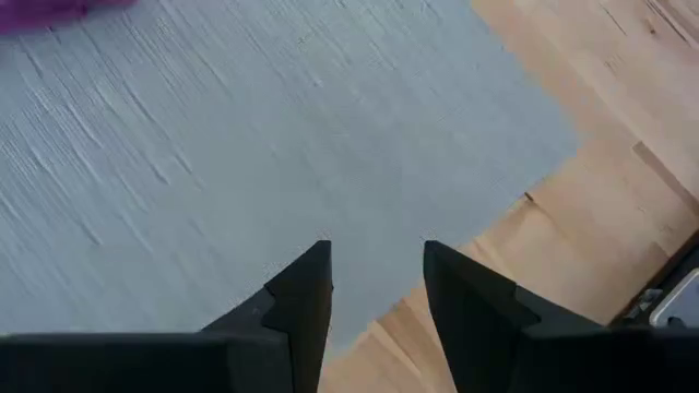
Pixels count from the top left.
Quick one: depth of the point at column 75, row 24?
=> About 0.229 m.
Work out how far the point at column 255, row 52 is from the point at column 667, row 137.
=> About 0.293 m.
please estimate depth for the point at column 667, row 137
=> About 0.248 m.
